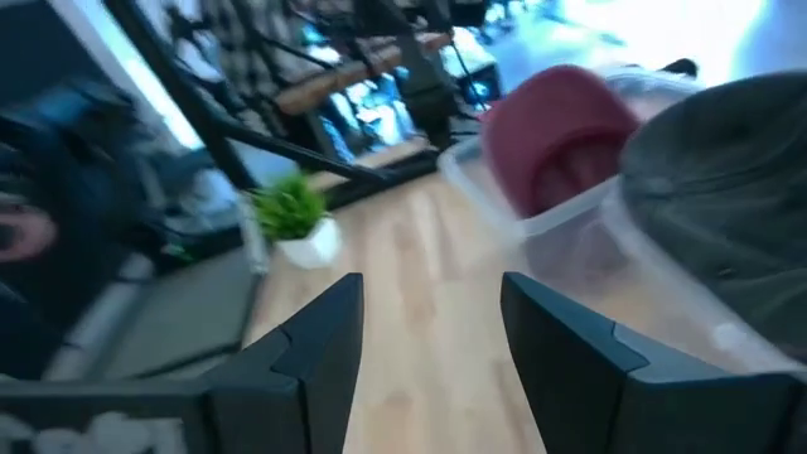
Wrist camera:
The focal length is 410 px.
Question: how far from the grey hat are the gripper tips right now
Answer: About 27.8 cm.

